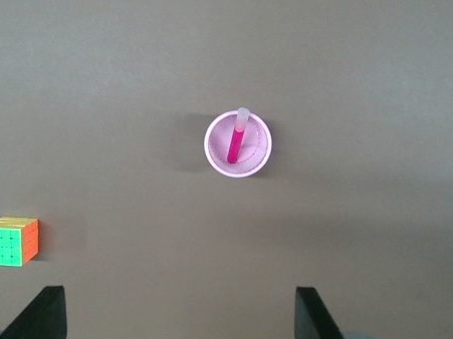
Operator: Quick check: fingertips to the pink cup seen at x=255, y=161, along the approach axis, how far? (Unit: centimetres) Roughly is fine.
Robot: Roughly 40 centimetres ahead of the tips.
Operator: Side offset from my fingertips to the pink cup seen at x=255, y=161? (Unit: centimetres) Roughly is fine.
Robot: It comes to 8 centimetres right.
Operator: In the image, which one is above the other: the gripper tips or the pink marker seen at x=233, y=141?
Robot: The pink marker seen at x=233, y=141 appears above the gripper tips in the image.
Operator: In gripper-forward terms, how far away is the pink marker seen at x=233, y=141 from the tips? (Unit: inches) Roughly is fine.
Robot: About 16 inches.
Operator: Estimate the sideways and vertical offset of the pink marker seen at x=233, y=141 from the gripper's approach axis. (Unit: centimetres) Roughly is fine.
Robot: You'd move 5 centimetres right and 6 centimetres up.
